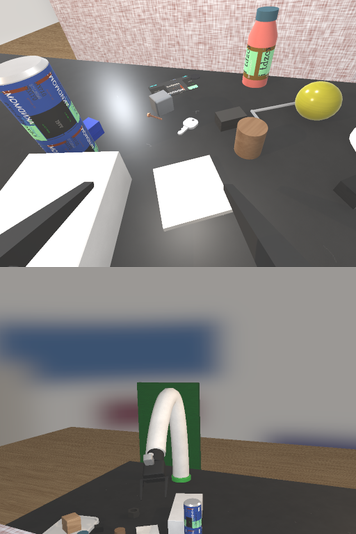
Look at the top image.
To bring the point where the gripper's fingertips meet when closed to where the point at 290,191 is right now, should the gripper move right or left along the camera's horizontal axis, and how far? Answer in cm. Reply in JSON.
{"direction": "right", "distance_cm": 13.0}

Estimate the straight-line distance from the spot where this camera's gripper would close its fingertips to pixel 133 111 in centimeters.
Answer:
23.9

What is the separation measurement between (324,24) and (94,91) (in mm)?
640

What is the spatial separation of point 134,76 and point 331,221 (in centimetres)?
40.4

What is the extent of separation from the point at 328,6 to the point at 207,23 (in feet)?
1.097

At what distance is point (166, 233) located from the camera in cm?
18.8

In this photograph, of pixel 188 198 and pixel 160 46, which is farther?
pixel 160 46

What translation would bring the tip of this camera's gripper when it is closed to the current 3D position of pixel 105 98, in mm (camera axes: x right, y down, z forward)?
(-128, -99, 258)

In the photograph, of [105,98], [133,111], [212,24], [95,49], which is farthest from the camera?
[95,49]

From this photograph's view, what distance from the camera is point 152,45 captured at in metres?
0.789

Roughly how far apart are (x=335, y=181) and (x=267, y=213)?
87mm

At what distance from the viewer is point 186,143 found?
0.888 ft

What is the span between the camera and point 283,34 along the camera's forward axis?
60.0 centimetres

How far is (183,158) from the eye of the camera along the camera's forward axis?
9.91 inches

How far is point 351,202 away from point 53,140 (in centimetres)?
30.6

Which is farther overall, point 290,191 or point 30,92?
point 290,191

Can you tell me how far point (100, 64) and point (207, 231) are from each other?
1.553ft

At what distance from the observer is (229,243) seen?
176 millimetres

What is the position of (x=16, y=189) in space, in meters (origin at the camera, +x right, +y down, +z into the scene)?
(-0.147, 0.051, 0.178)

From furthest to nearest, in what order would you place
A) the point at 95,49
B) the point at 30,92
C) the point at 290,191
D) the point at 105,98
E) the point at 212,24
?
the point at 95,49 > the point at 212,24 > the point at 105,98 > the point at 290,191 > the point at 30,92

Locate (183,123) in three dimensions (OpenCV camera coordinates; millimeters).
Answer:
(8, -15, 295)

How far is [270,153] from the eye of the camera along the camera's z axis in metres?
0.244

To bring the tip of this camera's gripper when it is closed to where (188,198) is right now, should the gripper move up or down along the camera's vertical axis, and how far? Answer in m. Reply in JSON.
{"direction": "down", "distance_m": 0.037}

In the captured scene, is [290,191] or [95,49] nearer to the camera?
[290,191]

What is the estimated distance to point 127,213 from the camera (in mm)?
207

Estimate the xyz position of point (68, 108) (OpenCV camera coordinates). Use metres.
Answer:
(-0.118, -0.027, 0.210)

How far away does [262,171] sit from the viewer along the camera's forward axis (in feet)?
0.743
